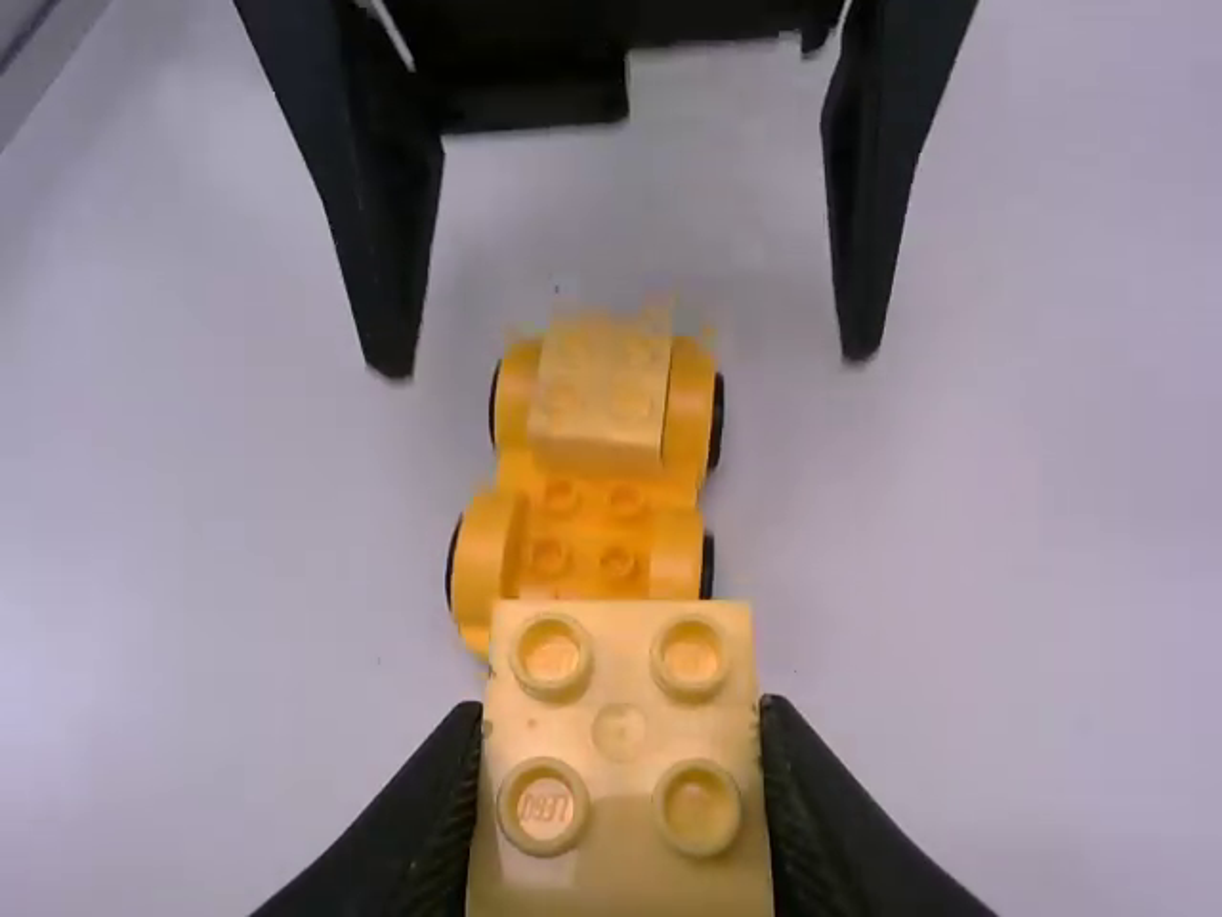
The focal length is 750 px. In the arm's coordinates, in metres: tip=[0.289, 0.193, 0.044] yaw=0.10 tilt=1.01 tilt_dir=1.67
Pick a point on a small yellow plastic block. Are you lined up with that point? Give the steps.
Small yellow plastic block: pixel (621, 784)
Spot straight below the gripper: (618, 742)
Offset right in the picture ≈ 0.000 m
Offset up in the picture ≈ -0.006 m
Picture right, in the arm's axes = (cos(yaw), sin(yaw)) = (cos(0.10), sin(0.10)) = (0.995, 0.100)
Picture up, in the arm's axes = (-sin(yaw), cos(yaw)) = (-0.100, 0.995)
Move = offset right × picture right + offset up × picture up = 0.000 × (0.995, 0.100) + (-0.006) × (-0.100, 0.995) = (0.001, -0.006) m
New position = tip + move = (0.289, 0.193) + (0.001, -0.006) = (0.290, 0.187) m
Length of the move = √(0.001² + (-0.006)²) = 0.006 m
Lined up (within 0.02 m)? 0.006 < 0.02, so yes
